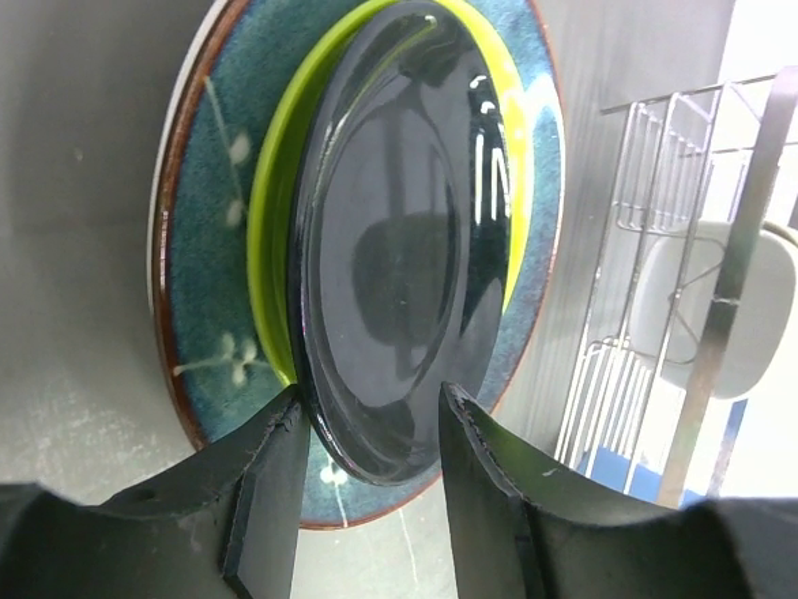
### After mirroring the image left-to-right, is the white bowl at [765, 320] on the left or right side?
left

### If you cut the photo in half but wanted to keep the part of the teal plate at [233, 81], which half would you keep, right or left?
left

